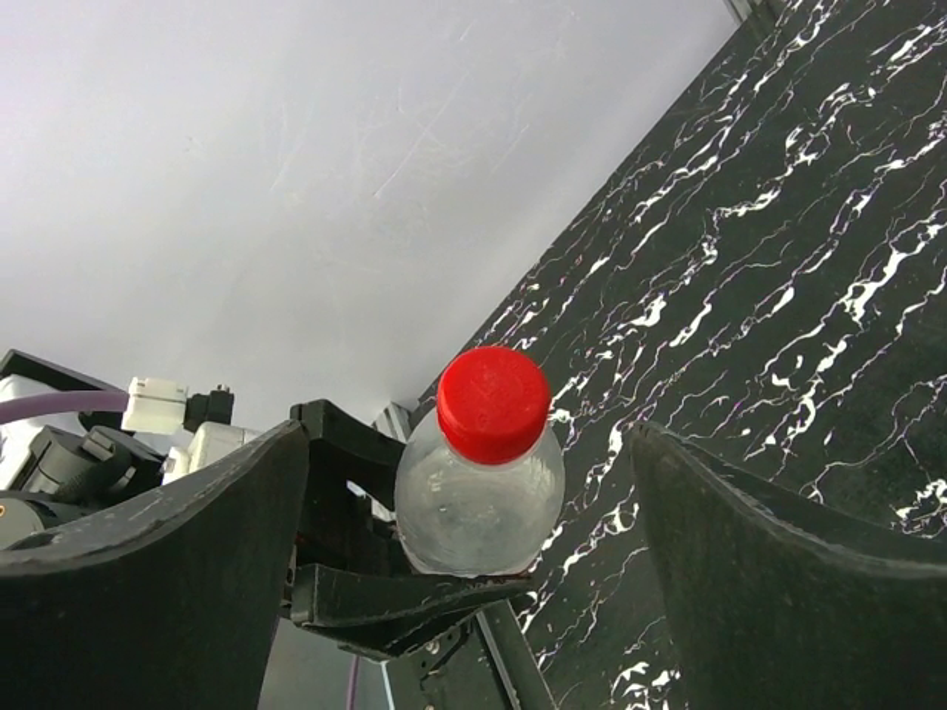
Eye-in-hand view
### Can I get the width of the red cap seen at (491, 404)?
31 mm

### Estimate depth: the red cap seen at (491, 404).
159 mm

